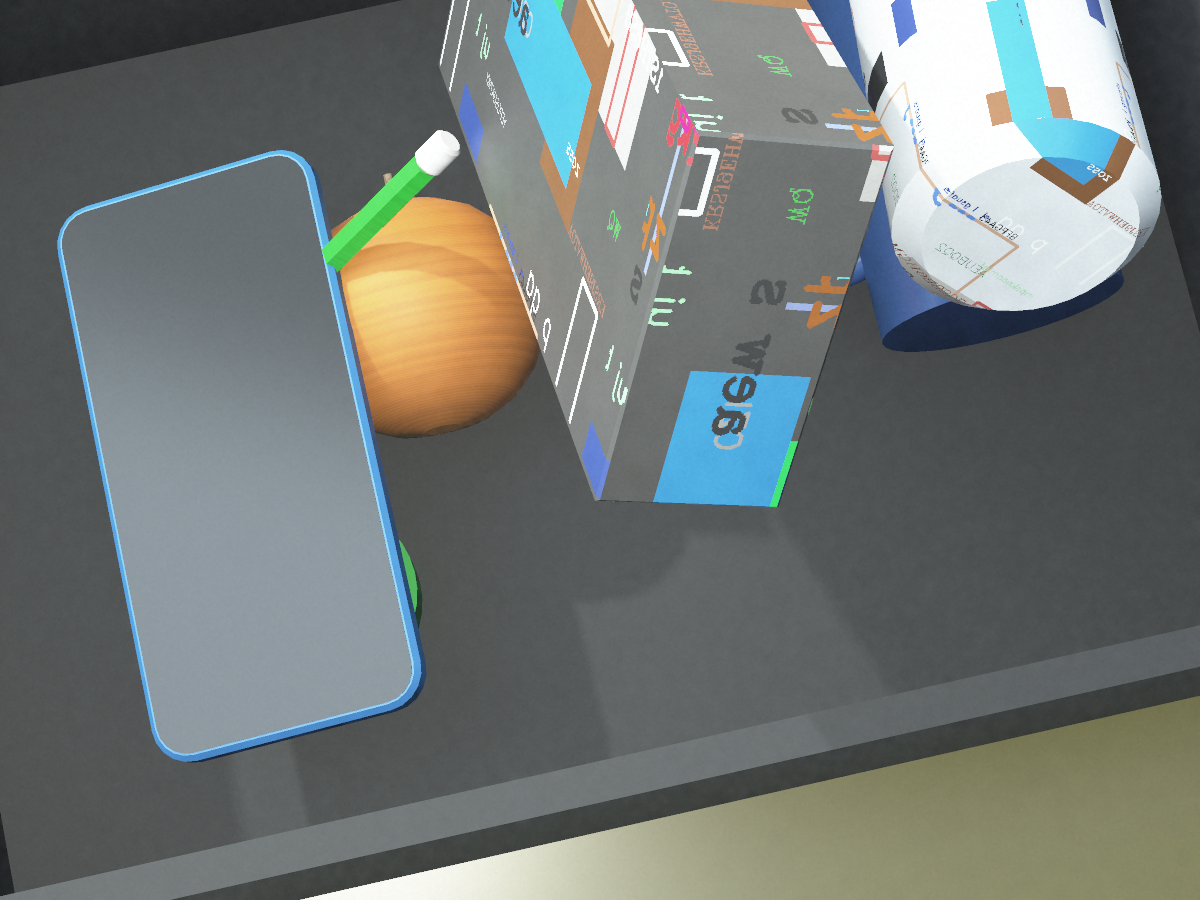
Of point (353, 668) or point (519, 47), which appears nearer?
point (519, 47)

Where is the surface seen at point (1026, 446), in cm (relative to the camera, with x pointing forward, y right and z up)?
(75.7, 12.2, 0.1)

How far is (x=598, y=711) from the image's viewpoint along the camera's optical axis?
0.74 metres

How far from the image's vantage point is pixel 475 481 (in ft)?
2.48

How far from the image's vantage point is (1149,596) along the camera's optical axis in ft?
2.46

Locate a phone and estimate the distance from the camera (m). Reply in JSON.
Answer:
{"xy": [239, 460], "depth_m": 0.694}

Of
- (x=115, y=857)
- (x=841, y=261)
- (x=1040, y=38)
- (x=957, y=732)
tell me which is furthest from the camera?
(x=115, y=857)

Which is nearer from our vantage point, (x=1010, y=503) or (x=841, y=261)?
(x=841, y=261)

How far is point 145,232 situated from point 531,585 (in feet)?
0.48

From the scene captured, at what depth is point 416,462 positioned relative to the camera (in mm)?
758

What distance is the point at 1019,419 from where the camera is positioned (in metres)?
0.76

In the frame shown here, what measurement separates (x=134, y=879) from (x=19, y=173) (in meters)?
0.25

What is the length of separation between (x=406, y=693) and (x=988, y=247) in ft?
0.62

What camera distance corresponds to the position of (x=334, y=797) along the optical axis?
0.74 metres

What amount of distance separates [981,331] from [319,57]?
21.0cm

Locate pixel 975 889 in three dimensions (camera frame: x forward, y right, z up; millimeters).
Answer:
(736, 104, -122)

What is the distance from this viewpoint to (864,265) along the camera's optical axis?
2.403ft

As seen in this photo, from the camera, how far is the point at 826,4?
730 millimetres
